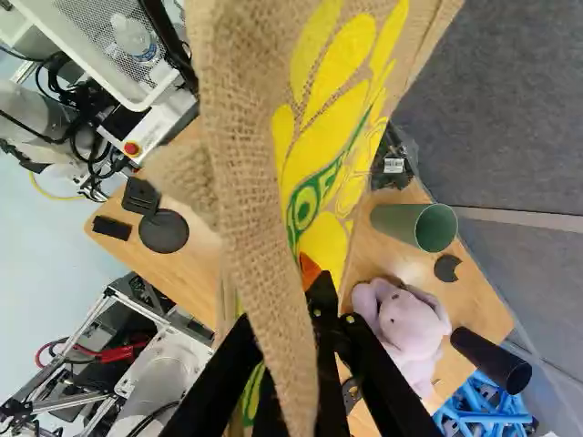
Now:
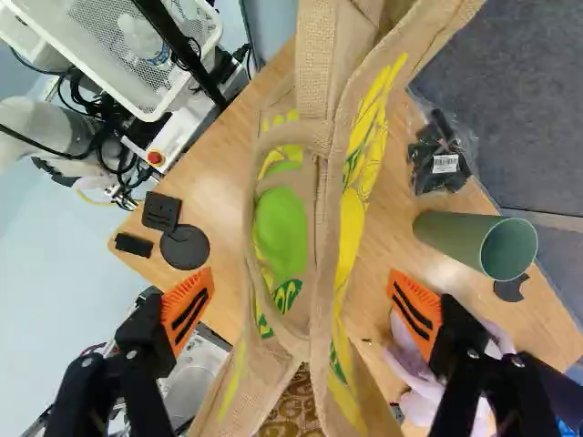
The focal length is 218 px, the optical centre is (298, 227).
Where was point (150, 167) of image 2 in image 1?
[125, 157]
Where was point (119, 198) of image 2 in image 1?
[88, 189]
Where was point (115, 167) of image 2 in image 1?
[86, 157]
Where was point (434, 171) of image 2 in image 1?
[385, 171]
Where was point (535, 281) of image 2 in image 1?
[466, 265]
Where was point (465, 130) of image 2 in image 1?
[409, 140]
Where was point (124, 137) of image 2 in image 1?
[100, 127]
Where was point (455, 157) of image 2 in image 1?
[401, 160]
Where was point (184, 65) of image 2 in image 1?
[175, 63]
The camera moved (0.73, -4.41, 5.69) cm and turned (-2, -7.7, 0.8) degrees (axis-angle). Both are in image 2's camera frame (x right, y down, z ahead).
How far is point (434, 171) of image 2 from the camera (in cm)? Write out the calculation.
In image 1: (385, 171)
Lens distortion: small
Without the rotation = (385, 171) rotated by (2, 7.7, -0.8) degrees = (421, 157)
Disparity in y = 157 − 171 = -14 px
Pixels from centre = 157 − 227 = -70 px
Depth = (focal length × move down − pixels from centre × move ahead) ÷ disparity = (218 × (-4.41) − (-70) × 5.69) ÷ (-14) = (-961.38 − (-398.3)) ÷ (-14) = -563.08 ÷ (-14) = 40.2 cm
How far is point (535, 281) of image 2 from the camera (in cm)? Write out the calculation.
In image 1: (466, 265)
Lens distortion: too large to triangulate
Estimated depth ≈ 49.9 cm
